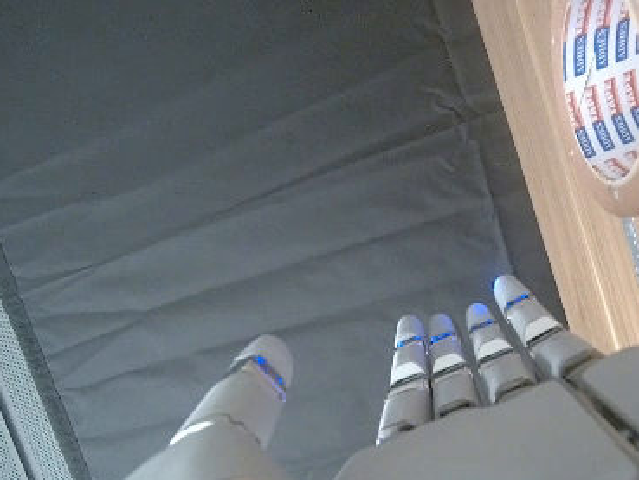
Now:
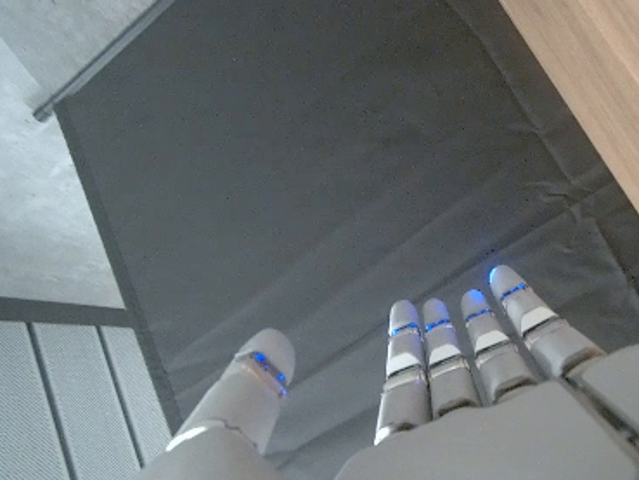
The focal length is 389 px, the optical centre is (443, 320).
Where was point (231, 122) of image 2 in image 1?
out of view
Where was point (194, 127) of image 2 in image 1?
out of view
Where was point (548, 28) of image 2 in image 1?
out of view
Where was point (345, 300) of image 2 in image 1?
[217, 164]
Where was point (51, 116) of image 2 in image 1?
out of view
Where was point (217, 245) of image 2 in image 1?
[58, 56]
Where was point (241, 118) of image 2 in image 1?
out of view
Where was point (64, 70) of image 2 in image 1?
out of view
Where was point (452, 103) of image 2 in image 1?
out of view
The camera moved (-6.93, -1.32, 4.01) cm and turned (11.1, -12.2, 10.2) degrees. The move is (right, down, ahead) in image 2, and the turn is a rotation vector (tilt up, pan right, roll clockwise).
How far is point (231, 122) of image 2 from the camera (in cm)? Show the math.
In image 1: out of view, so can't triangulate
Depth: about 72.3 cm
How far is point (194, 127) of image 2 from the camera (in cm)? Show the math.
In image 1: out of view, so can't triangulate
Depth: about 74.8 cm
